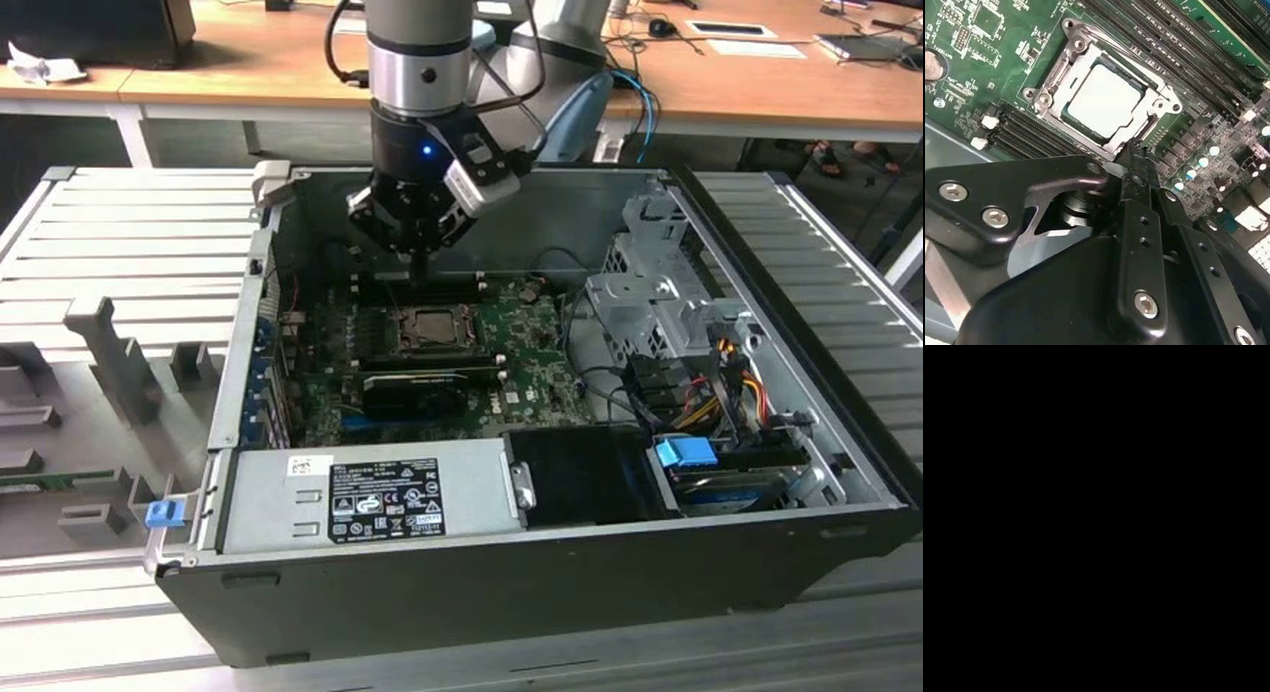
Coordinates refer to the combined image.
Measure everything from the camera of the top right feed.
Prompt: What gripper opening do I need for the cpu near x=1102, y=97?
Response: Close to 0.042 meters.

